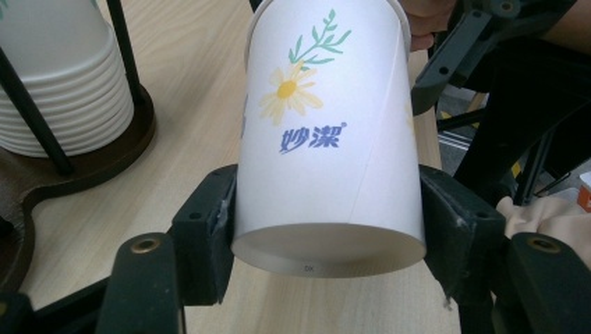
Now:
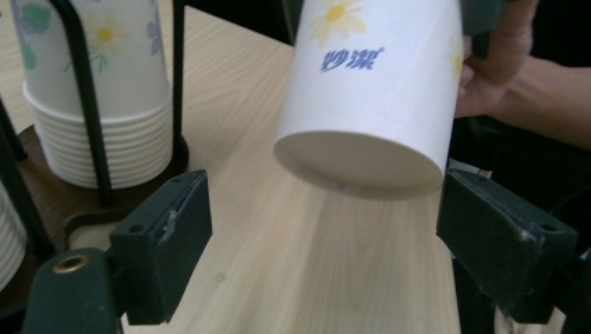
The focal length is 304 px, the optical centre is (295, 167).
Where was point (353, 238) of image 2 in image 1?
hidden
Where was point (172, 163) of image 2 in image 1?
[135, 119]
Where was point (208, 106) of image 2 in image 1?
[172, 49]
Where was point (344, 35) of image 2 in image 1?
moved
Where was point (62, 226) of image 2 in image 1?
[18, 202]
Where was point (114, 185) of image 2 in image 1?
[68, 152]
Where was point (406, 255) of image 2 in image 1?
hidden
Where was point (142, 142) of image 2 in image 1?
[90, 100]
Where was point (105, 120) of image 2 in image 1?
[30, 78]
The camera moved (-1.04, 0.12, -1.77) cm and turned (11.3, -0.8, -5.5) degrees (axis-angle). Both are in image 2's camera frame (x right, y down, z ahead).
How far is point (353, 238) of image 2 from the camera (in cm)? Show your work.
In image 1: hidden, so can't triangulate
Estimated depth ≈ 22.5 cm
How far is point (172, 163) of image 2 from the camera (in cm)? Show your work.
In image 1: (135, 119)
Lens distortion: small
Corrected for the turn = (135, 119) rotated by (-11.3, 0.8, 5.5) degrees = (145, 165)
Disparity in x = 145 - 172 = -27 px
Pixels from centre = 145 - 295 = -150 px
Depth = (focal length * move right - pixels from centre * move ahead) / disparity = (304 * (-1.04) - (-150) * (-1.77)) / (-27) = (-316.16 - 265.5) / (-27) = -581.66 / (-27) = 21.5 cm
